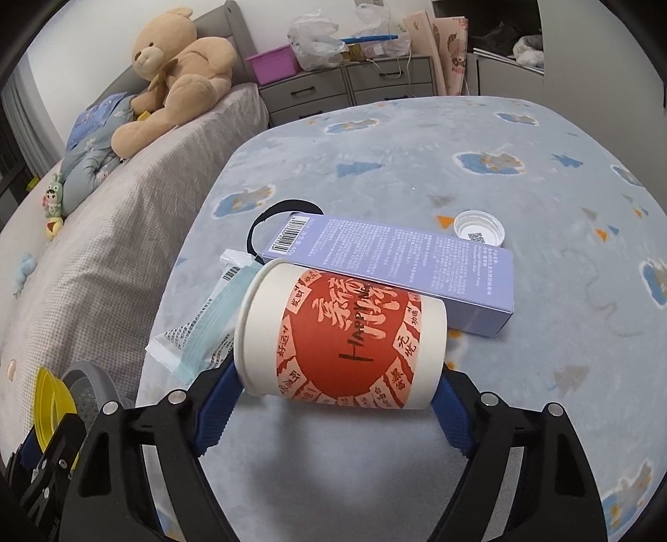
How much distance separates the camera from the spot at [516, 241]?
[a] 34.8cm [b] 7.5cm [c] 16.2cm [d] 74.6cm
c
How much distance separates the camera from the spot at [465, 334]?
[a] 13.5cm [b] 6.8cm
a
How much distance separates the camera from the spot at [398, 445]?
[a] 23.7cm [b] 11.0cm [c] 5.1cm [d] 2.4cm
b
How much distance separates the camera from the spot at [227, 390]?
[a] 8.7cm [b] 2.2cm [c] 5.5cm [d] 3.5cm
a
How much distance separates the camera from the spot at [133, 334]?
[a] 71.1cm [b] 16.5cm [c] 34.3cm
c
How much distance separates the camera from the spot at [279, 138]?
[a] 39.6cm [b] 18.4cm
a
